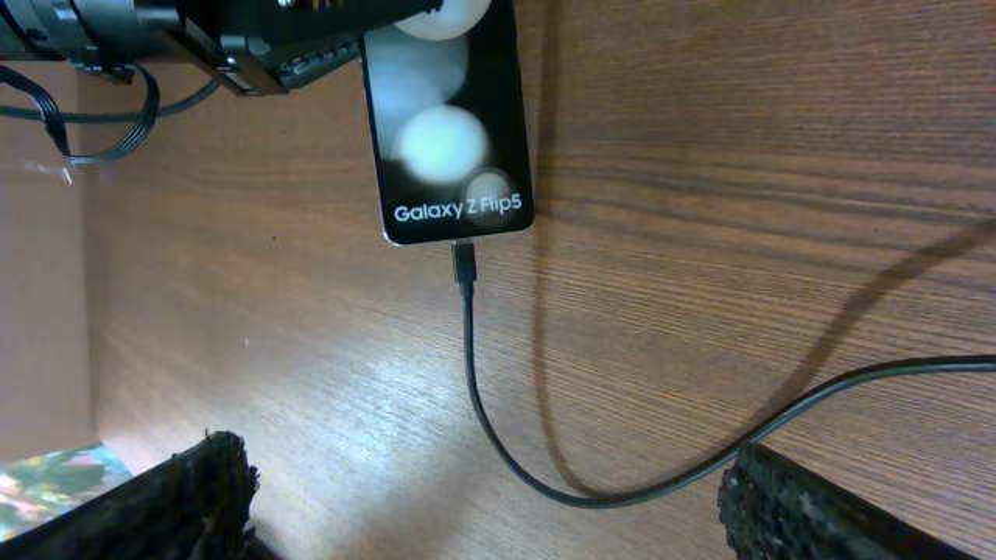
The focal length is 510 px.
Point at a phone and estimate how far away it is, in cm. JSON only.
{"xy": [441, 59], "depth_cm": 22.0}
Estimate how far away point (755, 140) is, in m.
0.188
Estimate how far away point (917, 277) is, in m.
0.162
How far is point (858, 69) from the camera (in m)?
0.168
